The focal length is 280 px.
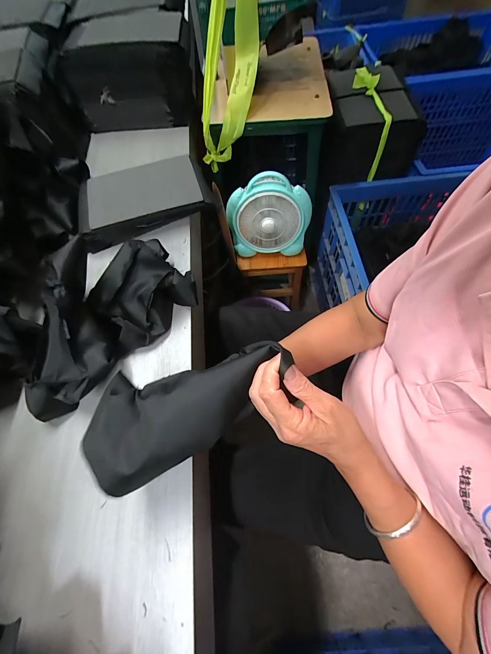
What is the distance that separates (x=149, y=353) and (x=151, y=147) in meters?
0.636

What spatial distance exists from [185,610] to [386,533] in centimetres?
23.3

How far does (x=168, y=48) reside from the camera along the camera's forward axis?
58.3 centimetres

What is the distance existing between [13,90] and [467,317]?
824mm

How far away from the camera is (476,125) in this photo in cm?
137.9

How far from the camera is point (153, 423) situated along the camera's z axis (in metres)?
0.277

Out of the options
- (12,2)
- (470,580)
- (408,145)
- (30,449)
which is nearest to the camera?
(470,580)

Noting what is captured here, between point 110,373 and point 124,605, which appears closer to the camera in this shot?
point 124,605

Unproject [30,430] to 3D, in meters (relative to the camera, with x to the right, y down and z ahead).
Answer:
(-0.307, 0.148, 0.394)

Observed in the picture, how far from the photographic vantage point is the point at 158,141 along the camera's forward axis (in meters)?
0.748

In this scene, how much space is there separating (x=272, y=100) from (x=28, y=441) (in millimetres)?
905

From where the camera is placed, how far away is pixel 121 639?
0.293 m

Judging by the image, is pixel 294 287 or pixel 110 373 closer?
pixel 110 373

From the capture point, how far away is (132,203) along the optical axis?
628 millimetres

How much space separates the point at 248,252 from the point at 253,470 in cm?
64.8

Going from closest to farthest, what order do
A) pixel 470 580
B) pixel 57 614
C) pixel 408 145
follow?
pixel 470 580
pixel 57 614
pixel 408 145

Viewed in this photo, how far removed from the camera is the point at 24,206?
507mm

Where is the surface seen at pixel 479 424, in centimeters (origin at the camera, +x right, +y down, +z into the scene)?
(18.7, 7.8, 22.0)

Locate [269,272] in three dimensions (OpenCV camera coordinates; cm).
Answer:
(8.0, -17.8, 90.2)

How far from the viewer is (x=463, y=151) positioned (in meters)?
1.450

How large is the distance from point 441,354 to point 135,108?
33.00 inches

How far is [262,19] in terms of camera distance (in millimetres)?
639
